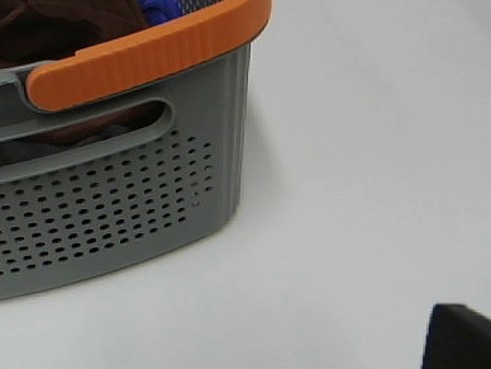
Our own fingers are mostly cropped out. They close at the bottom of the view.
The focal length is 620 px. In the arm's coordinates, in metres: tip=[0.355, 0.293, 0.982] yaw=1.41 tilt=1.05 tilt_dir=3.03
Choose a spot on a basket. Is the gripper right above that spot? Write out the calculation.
Basket: at (62, 185)
Going straight down, the gripper lands: below the image
Error right in the image: about -0.072 m
Error up in the image: about 0.173 m
Image right, in the arm's axes = (cos(yaw), sin(yaw)) = (cos(1.41), sin(1.41)) = (0.160, 0.987)
Image up, in the arm's axes = (-sin(yaw), cos(yaw)) = (-0.987, 0.160)
Move = error right * image right + error up * image up = -0.072 * (0.160, 0.987) + 0.173 * (-0.987, 0.160) = (-0.182, -0.043) m
New position = tip + move = (0.355, 0.293) + (-0.182, -0.043) = (0.173, 0.250) m
Length of the move = sqrt((-0.182)^2 + (-0.043)^2) = 0.187 m
Lined up (within 0.02 m)? 0.187 >= 0.02, so no
